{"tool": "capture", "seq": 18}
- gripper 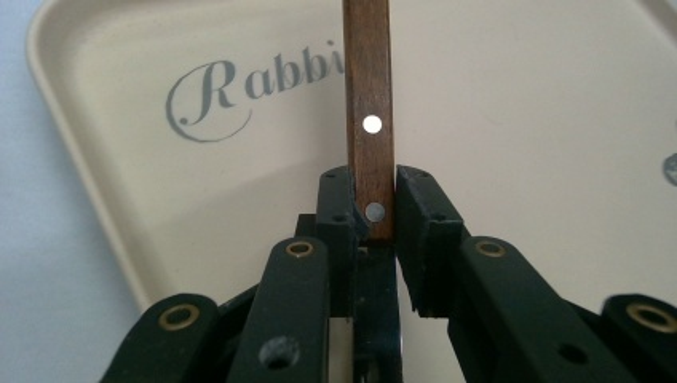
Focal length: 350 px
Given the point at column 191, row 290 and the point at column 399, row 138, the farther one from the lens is the point at column 399, row 138.
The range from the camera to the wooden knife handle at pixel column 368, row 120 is 10.1 cm.
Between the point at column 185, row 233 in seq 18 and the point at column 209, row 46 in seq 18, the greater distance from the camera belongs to the point at column 209, row 46 in seq 18.
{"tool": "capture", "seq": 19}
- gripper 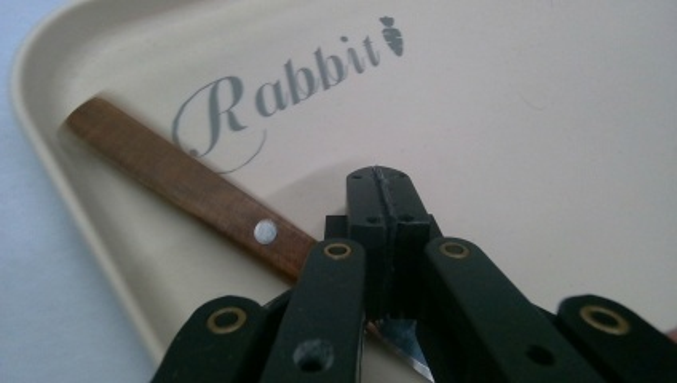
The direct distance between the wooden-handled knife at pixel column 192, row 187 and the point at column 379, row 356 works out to 6.9 cm.
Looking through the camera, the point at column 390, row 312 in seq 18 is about 9.3 cm away.
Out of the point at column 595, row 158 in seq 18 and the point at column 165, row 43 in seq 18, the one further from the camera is the point at column 595, row 158 in seq 18.
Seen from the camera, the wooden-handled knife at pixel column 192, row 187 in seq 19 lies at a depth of 10.0 cm.
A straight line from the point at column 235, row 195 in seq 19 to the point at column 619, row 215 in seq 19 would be 14.8 cm long.
